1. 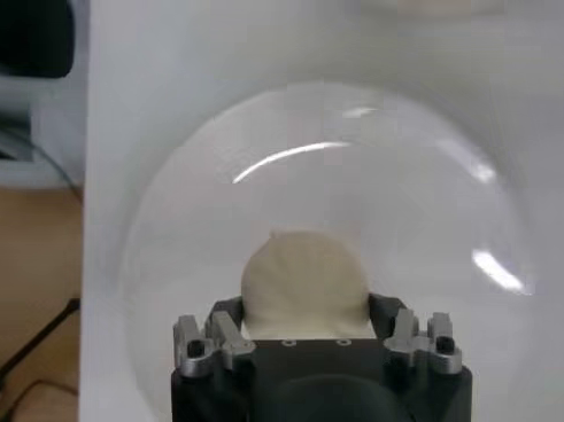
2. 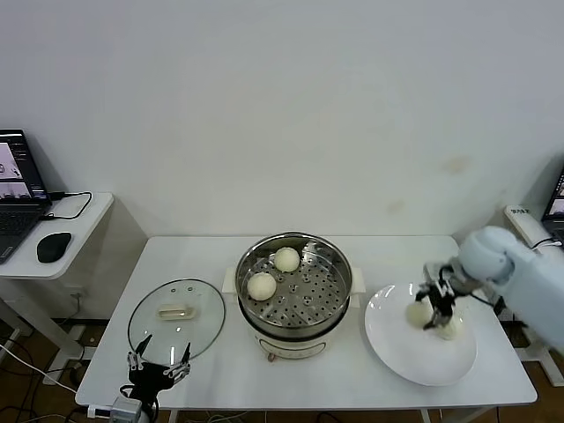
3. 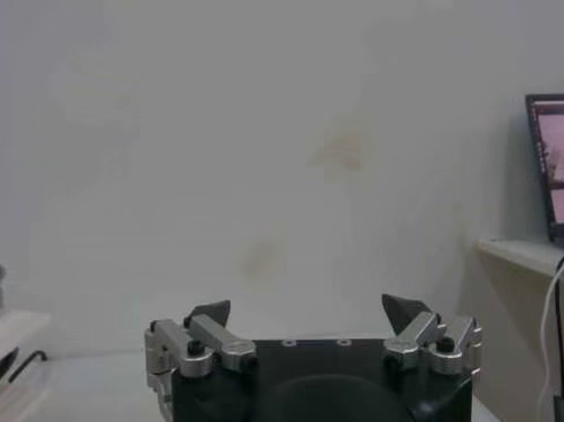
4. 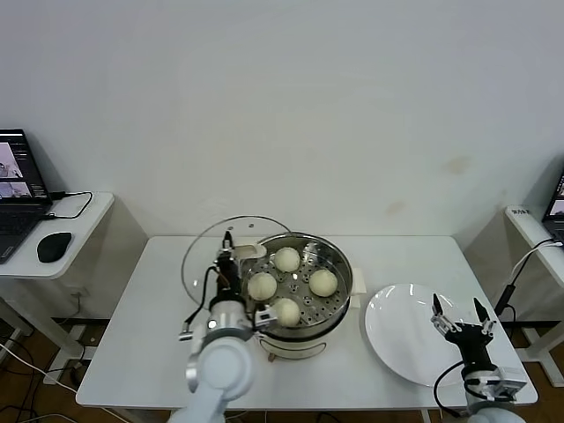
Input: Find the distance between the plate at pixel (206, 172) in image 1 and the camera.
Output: 28.0 centimetres
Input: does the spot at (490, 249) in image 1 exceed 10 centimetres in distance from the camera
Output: yes
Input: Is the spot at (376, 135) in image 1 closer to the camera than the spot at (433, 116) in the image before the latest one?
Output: yes
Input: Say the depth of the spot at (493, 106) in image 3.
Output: 66.4 centimetres
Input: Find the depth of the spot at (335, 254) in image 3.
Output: 65.5 centimetres
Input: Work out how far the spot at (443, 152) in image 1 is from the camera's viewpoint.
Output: 28.9 centimetres
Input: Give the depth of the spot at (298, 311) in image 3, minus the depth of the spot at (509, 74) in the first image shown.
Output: 34.6 centimetres
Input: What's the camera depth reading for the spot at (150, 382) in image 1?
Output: 28.4 centimetres
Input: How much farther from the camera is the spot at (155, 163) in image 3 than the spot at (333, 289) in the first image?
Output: 38.4 centimetres
